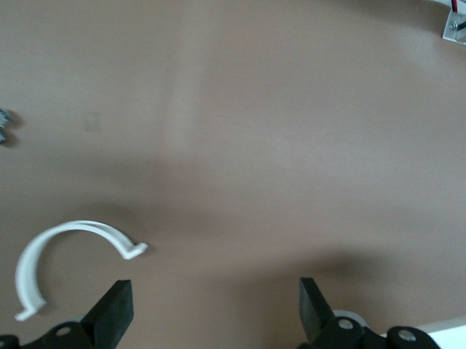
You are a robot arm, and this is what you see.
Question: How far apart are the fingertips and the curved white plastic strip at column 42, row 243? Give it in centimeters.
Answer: 35.9

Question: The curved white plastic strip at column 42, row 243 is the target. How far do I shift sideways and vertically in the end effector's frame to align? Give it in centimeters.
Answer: 26.7 to the left / 5.3 down

